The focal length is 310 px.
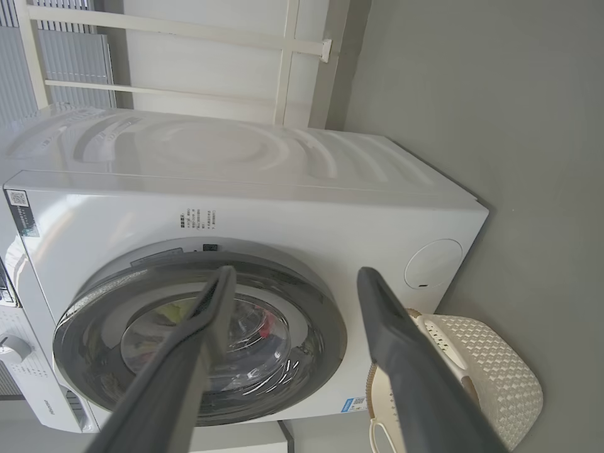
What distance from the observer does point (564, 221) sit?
0.399 metres

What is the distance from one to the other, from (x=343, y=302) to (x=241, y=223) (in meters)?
0.234

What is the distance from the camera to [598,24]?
356mm

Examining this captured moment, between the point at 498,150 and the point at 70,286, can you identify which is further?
the point at 498,150

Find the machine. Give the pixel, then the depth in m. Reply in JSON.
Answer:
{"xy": [262, 189], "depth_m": 0.409}

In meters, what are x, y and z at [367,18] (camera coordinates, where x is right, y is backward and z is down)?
(0.192, -0.906, -0.614)

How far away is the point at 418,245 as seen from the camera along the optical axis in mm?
489

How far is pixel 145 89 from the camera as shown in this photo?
96.9 centimetres

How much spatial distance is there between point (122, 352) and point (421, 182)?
0.563m

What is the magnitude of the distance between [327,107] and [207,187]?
73.8 centimetres

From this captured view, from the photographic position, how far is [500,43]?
0.490 m

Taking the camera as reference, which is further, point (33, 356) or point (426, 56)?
point (426, 56)

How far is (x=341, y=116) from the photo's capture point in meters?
1.038

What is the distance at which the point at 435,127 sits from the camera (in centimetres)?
63.5

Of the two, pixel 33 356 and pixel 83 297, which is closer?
pixel 83 297

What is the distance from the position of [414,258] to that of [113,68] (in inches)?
41.24

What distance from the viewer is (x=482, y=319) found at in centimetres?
52.0

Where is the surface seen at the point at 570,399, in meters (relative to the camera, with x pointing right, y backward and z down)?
(0.333, -0.382, 0.214)
